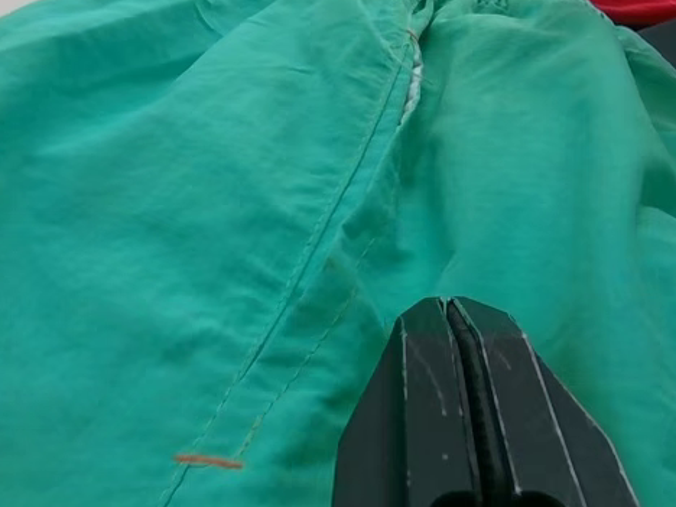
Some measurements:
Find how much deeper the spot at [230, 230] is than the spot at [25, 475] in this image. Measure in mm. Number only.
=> 28
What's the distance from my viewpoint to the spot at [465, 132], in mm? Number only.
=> 129
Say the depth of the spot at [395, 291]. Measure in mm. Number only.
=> 104
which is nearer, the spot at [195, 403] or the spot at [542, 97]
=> spot at [195, 403]
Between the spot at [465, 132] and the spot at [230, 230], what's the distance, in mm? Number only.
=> 59
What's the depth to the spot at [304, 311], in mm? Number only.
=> 96
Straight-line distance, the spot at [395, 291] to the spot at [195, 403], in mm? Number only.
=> 40
